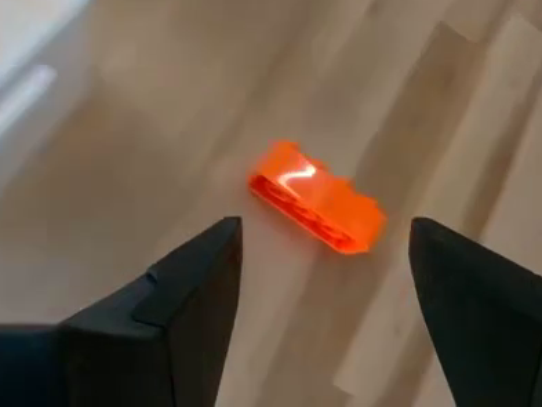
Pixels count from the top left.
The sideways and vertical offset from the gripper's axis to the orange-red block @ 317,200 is 1mm to the right and 32mm down.
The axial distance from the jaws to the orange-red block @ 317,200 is 93mm.
